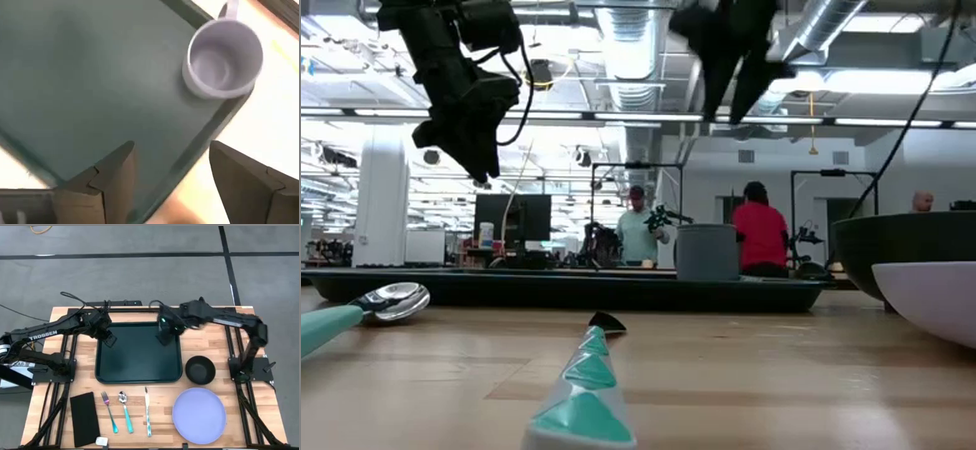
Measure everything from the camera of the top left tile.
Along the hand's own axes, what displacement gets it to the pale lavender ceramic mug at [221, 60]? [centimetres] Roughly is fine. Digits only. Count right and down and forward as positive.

10, -2, 23

